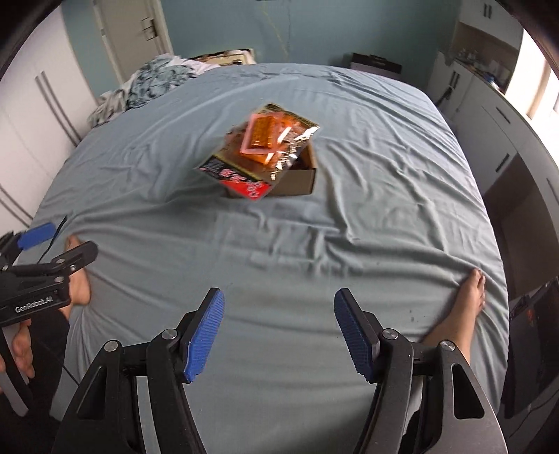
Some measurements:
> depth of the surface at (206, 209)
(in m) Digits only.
0.413
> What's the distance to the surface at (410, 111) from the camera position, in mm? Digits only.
561
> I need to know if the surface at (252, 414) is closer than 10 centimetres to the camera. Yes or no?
no
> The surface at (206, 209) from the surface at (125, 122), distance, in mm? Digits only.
694
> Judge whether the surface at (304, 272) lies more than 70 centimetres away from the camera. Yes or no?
no
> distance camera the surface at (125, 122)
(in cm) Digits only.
63.5
